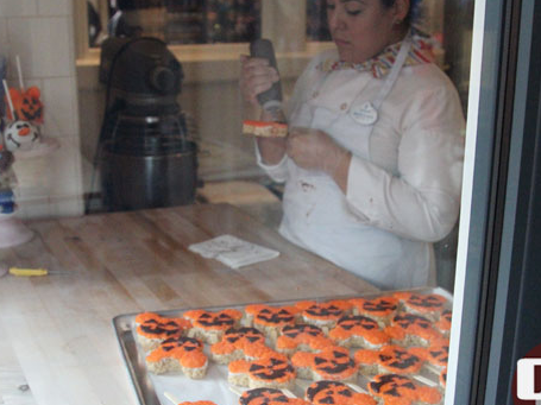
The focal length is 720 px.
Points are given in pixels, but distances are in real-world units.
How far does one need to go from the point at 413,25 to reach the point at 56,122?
76cm

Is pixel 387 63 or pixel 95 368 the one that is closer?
pixel 95 368

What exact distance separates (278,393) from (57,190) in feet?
2.86

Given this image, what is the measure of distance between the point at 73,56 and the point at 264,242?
1.83ft

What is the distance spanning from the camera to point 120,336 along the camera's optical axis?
36.0 inches

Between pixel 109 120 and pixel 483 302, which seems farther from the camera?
pixel 109 120

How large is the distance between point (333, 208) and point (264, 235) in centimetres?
15

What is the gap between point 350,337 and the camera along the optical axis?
2.96 ft

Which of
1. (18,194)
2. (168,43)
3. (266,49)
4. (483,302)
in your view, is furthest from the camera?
(168,43)

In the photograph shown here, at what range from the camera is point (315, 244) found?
1341mm

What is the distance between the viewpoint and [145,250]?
1.29 m

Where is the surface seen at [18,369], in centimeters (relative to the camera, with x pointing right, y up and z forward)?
(-29, -19, 81)

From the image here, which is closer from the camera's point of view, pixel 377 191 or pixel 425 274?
pixel 425 274

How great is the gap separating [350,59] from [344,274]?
1.38 ft

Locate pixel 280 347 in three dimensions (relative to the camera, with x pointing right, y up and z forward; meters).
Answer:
(0.01, -0.18, 0.88)

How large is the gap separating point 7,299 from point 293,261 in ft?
1.56

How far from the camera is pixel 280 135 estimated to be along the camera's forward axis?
1.47 m

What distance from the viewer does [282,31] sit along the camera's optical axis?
5.84 feet

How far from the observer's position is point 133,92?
1.67 m

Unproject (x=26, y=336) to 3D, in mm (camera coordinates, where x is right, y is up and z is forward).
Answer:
(-313, -172, 912)

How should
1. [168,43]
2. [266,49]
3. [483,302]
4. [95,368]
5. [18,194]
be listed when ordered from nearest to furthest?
1. [483,302]
2. [95,368]
3. [18,194]
4. [266,49]
5. [168,43]

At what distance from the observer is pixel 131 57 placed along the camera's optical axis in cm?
172

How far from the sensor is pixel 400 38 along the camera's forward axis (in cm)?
126
